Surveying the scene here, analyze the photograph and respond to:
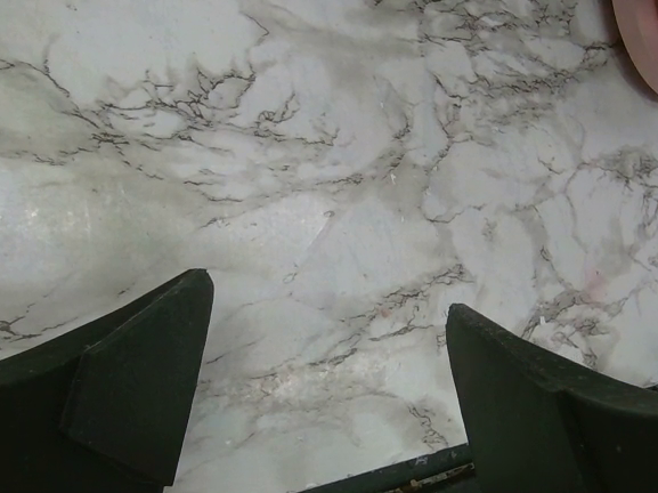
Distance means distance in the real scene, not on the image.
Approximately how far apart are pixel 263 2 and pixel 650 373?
43.8cm

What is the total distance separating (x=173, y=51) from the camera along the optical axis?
22.5 centimetres

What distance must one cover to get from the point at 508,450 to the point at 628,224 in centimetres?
38.8

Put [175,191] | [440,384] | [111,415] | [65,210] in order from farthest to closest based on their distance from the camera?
[440,384] > [175,191] > [65,210] > [111,415]

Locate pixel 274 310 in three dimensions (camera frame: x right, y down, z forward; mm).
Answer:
(-29, 34, 237)

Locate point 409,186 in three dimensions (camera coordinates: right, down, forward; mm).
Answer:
(52, -38, 285)

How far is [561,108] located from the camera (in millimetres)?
363

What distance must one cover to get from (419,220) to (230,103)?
5.24 inches

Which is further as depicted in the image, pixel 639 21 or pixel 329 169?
pixel 639 21

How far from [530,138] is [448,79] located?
0.287ft

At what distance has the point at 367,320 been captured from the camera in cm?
26.2

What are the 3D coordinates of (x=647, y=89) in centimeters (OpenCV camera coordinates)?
(31.1, -15.3, 42.8)

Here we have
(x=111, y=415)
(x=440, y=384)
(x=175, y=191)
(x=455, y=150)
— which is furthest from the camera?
(x=455, y=150)

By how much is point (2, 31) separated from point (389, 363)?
0.248 m

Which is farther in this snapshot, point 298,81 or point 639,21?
point 639,21

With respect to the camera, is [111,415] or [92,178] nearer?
[111,415]

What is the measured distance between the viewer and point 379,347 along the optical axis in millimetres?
264

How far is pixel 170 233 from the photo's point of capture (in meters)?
0.217

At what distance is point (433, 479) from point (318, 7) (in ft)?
0.980

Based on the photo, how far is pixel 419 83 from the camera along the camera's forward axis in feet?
0.970

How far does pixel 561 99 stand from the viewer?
364 millimetres

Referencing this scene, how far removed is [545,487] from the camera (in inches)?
3.00

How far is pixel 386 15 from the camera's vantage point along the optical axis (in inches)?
11.33
